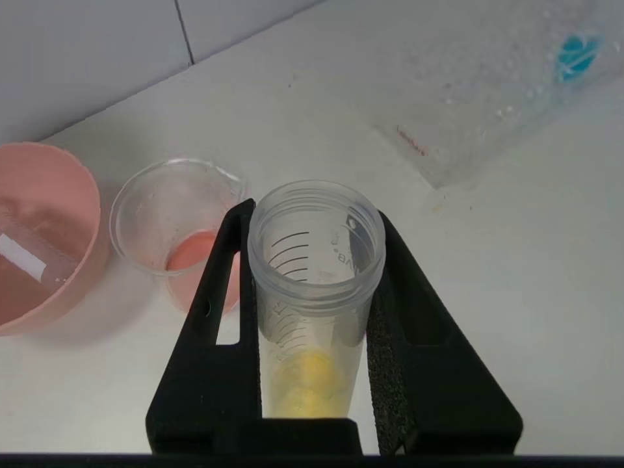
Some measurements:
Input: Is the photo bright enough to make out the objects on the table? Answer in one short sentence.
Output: Yes, the light is good enough to make out the objects clearly.
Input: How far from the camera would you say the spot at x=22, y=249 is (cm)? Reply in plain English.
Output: Estimated at 29.0 cm.
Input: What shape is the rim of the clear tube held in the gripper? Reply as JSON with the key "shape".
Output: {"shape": "round"}
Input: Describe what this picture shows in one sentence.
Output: A black gripper holds a clear tube with something yellow at its bottom over a white surface, with a pink container, a clear cup holding red liquid and a clear plastic bag nearby.
